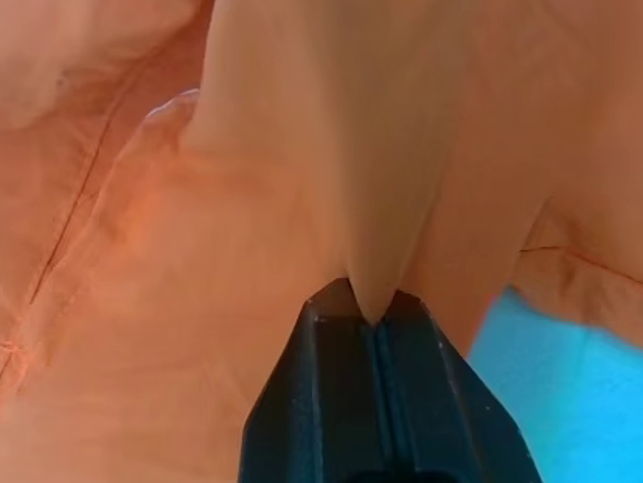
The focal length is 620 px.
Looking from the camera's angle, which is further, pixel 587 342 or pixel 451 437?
pixel 587 342

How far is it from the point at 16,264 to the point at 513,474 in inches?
4.31

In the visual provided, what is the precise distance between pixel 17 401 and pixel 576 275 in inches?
4.79

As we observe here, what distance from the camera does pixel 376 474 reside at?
6.0 centimetres

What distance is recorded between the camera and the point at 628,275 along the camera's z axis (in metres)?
0.124

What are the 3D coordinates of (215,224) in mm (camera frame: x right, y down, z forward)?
(-19, -3, 108)

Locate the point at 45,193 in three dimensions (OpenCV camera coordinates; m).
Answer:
(-0.057, -0.010, 0.125)

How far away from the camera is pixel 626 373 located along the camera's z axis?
0.128m

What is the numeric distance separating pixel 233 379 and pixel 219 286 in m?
0.019

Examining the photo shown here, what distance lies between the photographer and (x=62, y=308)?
0.125 metres

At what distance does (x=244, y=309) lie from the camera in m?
0.108

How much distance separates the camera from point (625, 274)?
0.124 metres

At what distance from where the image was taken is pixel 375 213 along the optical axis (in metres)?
0.078

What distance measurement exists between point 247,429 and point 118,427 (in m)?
0.061

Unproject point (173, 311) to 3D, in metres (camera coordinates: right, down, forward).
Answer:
(-0.027, 0.013, 0.112)

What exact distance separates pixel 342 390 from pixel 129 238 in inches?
2.65

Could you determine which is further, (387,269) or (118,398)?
(118,398)

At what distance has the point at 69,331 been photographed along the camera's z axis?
123mm

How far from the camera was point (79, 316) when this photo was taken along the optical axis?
12.2 centimetres

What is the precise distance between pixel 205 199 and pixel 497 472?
68 mm
